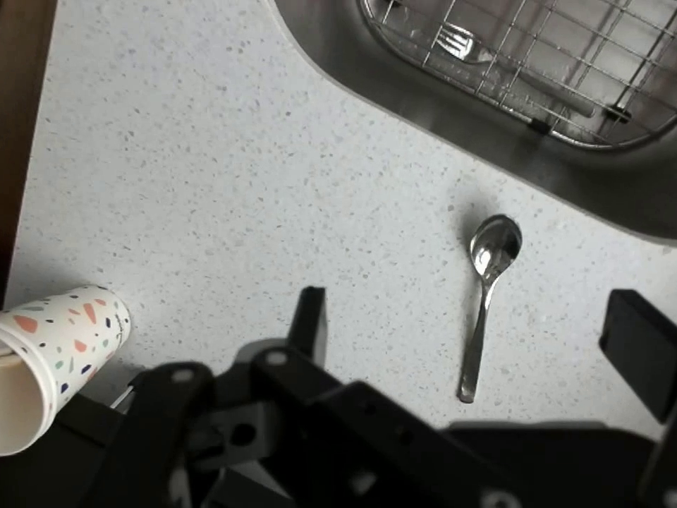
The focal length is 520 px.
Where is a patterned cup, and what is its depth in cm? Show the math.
Pixel: (79, 334)
Opposite edges: (8, 309), (41, 435)
Apparent size = √((41 − 8)² + (435 − 309)²) = 130 px
Physical size ≈ 8.2 cm
Distance from the camera = focal length × physical size ÷ apparent size = 520 × 8.2 ÷ 130 = 32.8 cm
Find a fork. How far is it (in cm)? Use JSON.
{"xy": [460, 44], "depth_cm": 52.1}
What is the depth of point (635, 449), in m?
0.09
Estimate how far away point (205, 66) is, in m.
0.34
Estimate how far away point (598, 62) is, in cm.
51.4
